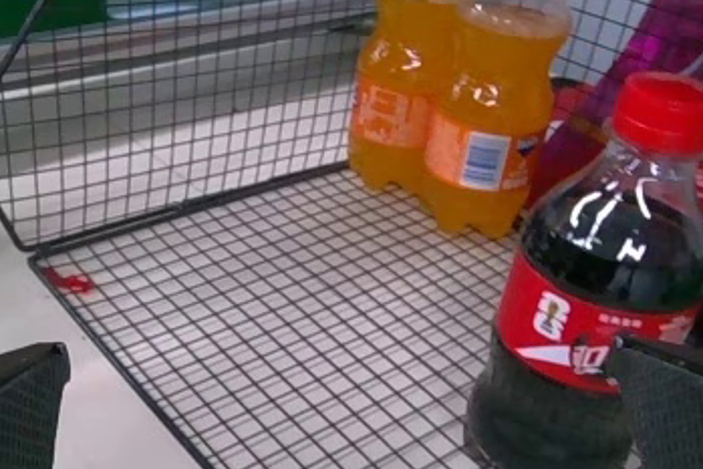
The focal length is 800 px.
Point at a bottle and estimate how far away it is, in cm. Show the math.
Location: (613, 260)
Edge pixels: (514, 262), (693, 318)
Apparent size = √((693 − 514)² + (318 − 262)²) = 188 px
Physical size ≈ 6.0 cm
Depth = focal length × physical size / apparent size = 800 × 6.0 / 188 = 25.5 cm
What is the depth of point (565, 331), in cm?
26.3
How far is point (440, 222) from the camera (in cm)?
45.4
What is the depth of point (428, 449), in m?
0.32
